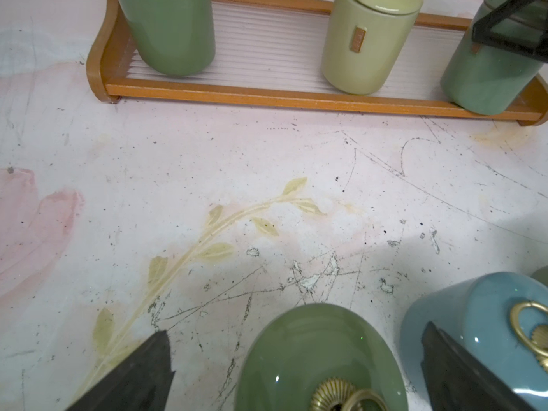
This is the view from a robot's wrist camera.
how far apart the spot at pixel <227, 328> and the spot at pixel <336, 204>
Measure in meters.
0.131 m
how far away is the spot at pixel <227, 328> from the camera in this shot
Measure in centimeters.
19.1 cm
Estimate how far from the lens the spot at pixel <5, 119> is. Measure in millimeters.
253 mm
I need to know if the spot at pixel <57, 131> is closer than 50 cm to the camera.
Yes
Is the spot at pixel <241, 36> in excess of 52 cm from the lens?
No
